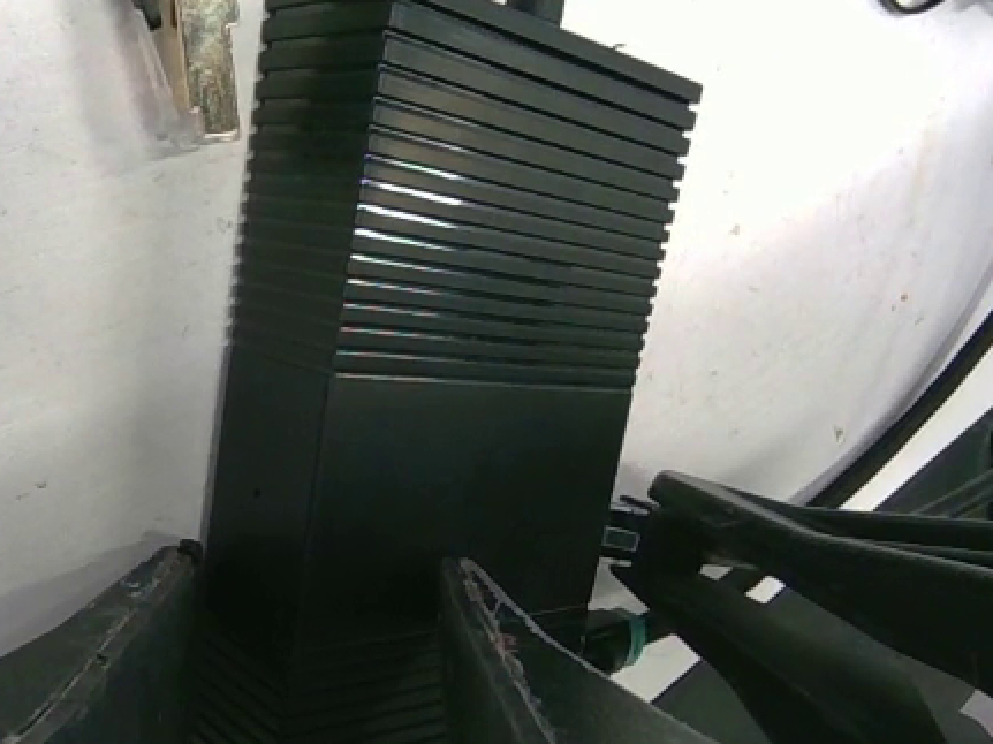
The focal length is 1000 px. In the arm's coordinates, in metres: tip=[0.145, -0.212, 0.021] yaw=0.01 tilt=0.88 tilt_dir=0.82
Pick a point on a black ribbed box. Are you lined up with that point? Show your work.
Black ribbed box: at (468, 141)
Where the gripper would land if lowered straight down: (317, 572)
Gap right in the picture ≈ 0.018 m
Gap up in the picture ≈ 0.062 m
Picture right, in the arm's axes = (cos(yaw), sin(yaw)) = (cos(0.01), sin(0.01)) = (1.000, 0.010)
Picture up, in the arm's axes = (-sin(yaw), cos(yaw)) = (-0.010, 1.000)
Move = gap right × picture right + gap up × picture up = 0.018 × (1.000, 0.010) + 0.062 × (-0.010, 1.000) = (0.017, 0.062) m
Target = tip + move = (0.145, -0.212) + (0.017, 0.062) = (0.162, -0.150) m
Distance to move = √(0.017² + 0.062²) = 0.064 m
Lined up (within 0.02 m)? 0.064 ≥ 0.02, so no
